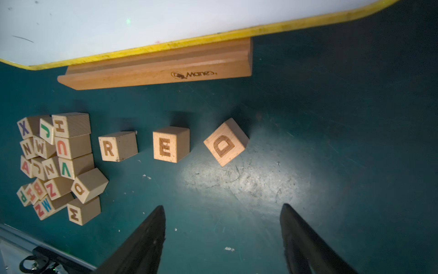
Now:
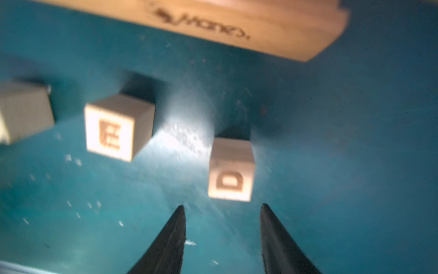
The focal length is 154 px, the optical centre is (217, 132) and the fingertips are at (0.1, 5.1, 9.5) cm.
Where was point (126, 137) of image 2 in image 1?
[173, 146]
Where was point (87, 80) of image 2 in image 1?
[153, 122]
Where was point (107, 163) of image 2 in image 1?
[165, 176]
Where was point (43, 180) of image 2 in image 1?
[130, 194]
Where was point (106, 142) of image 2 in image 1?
[163, 151]
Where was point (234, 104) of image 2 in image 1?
[238, 116]
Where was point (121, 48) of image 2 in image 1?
[169, 99]
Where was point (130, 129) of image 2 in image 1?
[175, 141]
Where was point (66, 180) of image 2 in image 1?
[143, 193]
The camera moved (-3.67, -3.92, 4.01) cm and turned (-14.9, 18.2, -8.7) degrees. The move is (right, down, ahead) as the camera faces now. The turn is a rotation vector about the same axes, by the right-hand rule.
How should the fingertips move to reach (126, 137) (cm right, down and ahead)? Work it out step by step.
Match in image 1: (173, 146)
Lens distortion: small
Without the rotation = (173, 146) rotated by (14.9, -18.2, 8.7) degrees = (112, 92)
Parallax in y = 92 - 137 = -45 px
Pixels from centre = 92 - 132 = -40 px
Depth = (focal length * move down - pixels from centre * move ahead) / parallax = (154 * (-3.92) - (-40) * 4.01) / (-45) = (-603.68 - (-160.4)) / (-45) = -443.28 / (-45) = 9.9 cm
Right of the camera = (x - centre x) * depth / focal length = (126 - 217) * 9.9 / 154 = -5.8 cm
Down from the camera = (y - centre y) * depth / focal length = (137 - 132) * 9.9 / 154 = 0.3 cm
From the fingertips = (right, down, depth) - fingertips = (-5.8, 0.3, 9.9) - (0.1, 5.1, 9.5) = (-5.9, -4.8, 0.4) cm
Between the fingers? no
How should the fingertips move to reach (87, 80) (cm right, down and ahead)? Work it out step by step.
Match in image 1: (153, 122)
Lens distortion: small, but non-square pixels can throw off triangulation
Estimated depth ~ 11.6 cm
Right of the camera ~ -9.9 cm
Down from the camera ~ -3.7 cm
From the fingertips = (right, down, depth) - fingertips = (-9.9, -3.7, 11.6) - (0.1, 5.1, 9.5) = (-10.0, -8.8, 2.1) cm
Between the fingers? no
